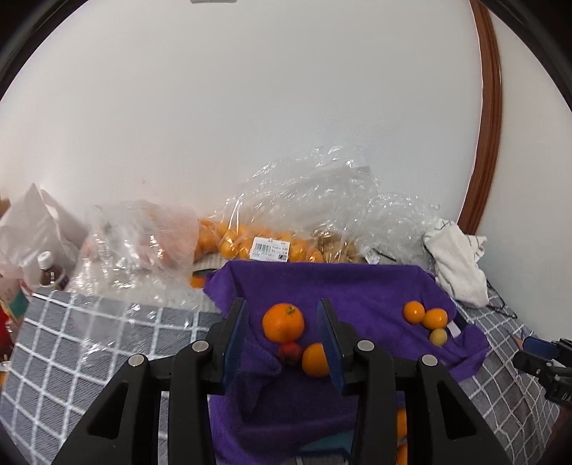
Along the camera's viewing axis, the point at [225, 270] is 25.5 cm out.
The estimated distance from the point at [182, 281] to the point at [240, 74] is 34.6 cm.
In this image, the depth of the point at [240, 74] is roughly 28.6 cm.
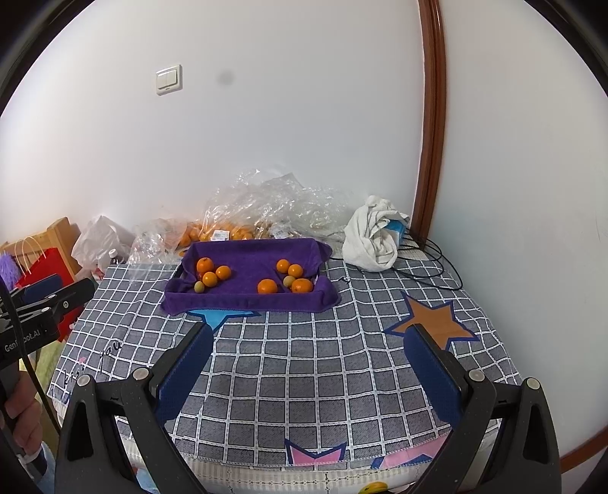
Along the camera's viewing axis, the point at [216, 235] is 64.4 cm out.
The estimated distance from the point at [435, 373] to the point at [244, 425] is 29.1 cm.
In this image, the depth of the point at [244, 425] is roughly 25.4 cm.
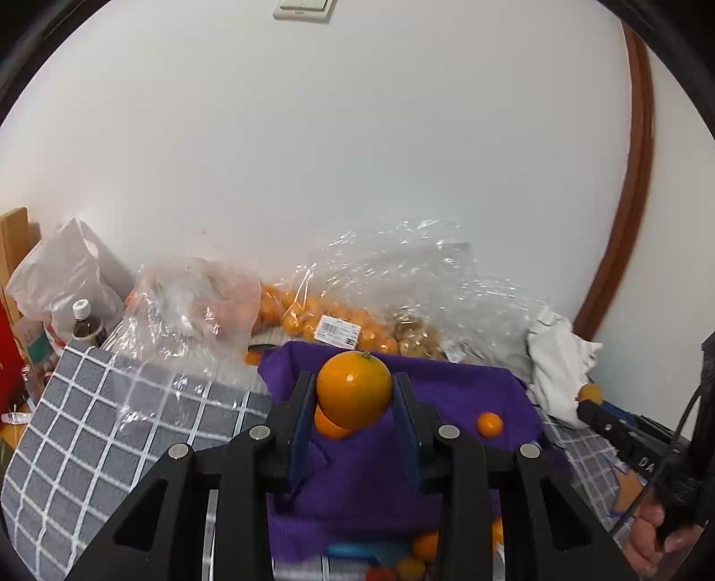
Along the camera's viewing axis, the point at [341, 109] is 32.1 cm out.
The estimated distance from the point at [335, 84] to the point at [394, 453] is 48.2 cm.
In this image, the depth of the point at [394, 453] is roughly 24.9 cm.
